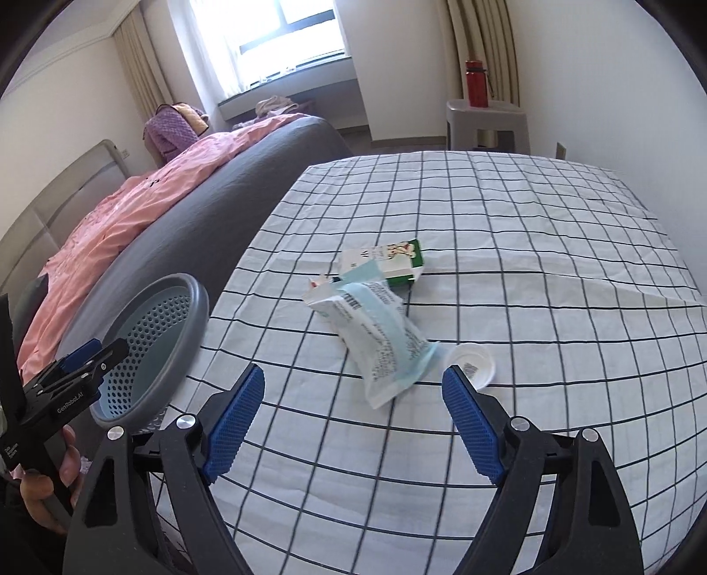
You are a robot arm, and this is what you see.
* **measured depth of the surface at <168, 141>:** 53.4 in
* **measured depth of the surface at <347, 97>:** 75.4 in
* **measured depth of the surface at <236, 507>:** 5.9 in
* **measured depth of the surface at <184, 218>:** 20.7 in
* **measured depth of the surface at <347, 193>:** 17.2 in
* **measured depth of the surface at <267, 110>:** 70.6 in
